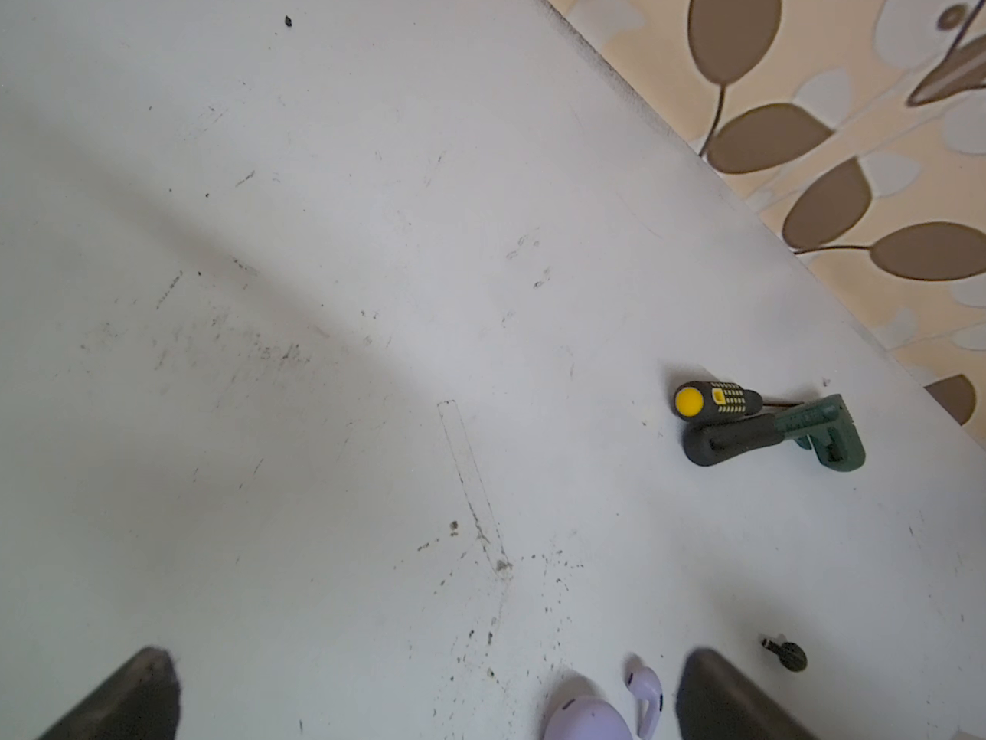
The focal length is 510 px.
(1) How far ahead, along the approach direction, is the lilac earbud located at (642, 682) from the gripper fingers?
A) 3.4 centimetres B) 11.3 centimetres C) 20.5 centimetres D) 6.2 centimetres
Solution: B
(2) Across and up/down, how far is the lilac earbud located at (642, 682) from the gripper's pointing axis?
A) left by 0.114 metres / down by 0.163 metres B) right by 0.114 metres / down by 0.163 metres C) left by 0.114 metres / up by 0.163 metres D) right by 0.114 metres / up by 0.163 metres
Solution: B
